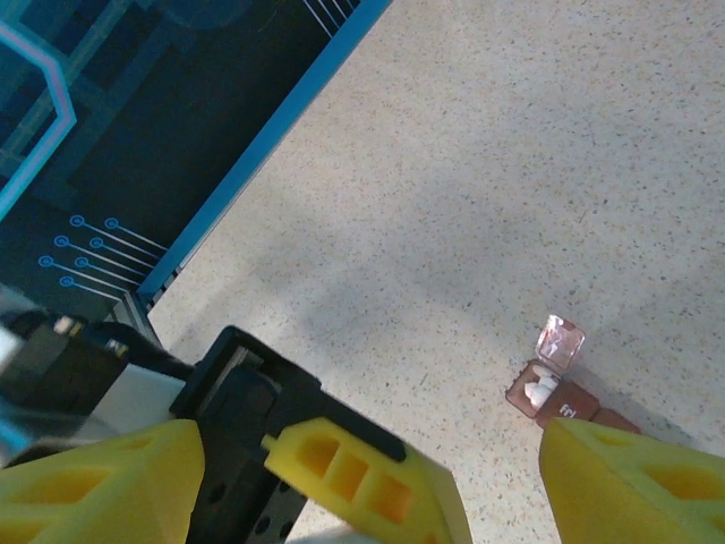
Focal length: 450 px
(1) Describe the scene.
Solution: A pale, speckled surface holds a small brown pill organizer with one clear lid open and something white inside. A dark mat with a blue border and circuit-like lines lies at the upper left. Yellow gripper fingers and black robot parts fill the bottom of the view.
(2) How far away does the containers @ (561, 397) sit from the point where this was shot?
Solution: Roughly 31.2 cm.
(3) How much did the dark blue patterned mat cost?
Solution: The photo doesn't show what the mat cost, so I can't tell.
(4) Which is the far one, the spot at pixel (333, 333) or the spot at pixel (26, 223)?
Solution: The spot at pixel (26, 223).
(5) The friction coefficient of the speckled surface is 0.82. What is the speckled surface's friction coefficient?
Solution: The speckled surface's friction coefficient is 0.82.
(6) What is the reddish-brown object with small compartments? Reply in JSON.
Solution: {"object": "pill organizer"}
(7) Using depth, how far is the spot at pixel (49, 121) from the spot at pixel (333, 333)?
Solution: Roughly 43.5 cm.
(8) What is the true 3D distance from the spot at pixel (667, 468) to the containers @ (561, 397)?
Solution: Roughly 26.4 cm.
